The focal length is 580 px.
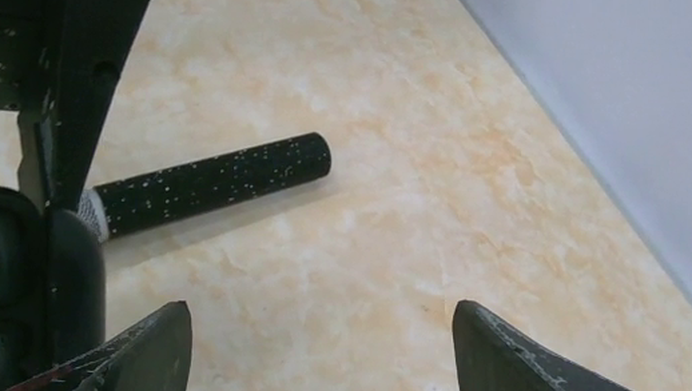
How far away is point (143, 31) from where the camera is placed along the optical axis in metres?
0.545

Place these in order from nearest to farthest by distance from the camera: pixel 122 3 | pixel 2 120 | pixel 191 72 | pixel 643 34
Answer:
pixel 122 3 → pixel 2 120 → pixel 191 72 → pixel 643 34

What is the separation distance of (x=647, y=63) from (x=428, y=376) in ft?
1.251

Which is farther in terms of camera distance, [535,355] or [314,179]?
[314,179]

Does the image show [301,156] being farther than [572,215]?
No

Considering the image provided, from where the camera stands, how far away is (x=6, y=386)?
0.150 m

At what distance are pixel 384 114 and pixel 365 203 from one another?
4.43 inches

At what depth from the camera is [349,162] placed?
1.730 ft

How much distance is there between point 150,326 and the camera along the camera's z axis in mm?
118

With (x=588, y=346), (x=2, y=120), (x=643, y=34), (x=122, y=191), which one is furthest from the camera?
(x=643, y=34)

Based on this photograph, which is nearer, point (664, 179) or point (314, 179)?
point (314, 179)

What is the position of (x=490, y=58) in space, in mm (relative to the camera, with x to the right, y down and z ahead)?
(166, -157, 676)

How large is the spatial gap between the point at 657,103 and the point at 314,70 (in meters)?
0.339

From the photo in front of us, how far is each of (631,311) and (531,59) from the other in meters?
0.317

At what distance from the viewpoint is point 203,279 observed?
1.389 ft

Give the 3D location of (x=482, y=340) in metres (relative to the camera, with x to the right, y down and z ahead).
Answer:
(0.028, 0.030, 0.119)

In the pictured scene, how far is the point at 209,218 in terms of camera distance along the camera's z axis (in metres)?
0.453

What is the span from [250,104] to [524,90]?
0.319 meters

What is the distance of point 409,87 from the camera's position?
23.92 inches

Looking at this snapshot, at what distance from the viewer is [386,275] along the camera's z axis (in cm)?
47.1

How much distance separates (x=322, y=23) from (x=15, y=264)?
1.707 feet

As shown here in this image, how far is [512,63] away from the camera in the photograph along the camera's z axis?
711mm

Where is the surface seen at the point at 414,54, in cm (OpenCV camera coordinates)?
(7.4, -15.3, 64.0)
